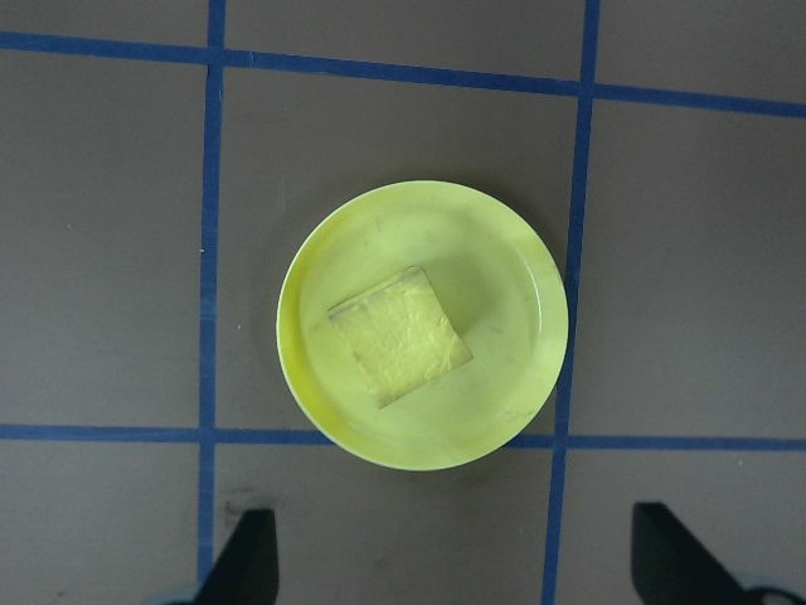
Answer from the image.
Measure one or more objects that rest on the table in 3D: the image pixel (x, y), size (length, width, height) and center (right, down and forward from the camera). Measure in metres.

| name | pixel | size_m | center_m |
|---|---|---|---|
| yellow plate | [499, 285] | [0.181, 0.181, 0.016] | [0.014, 0.016, 0.379] |

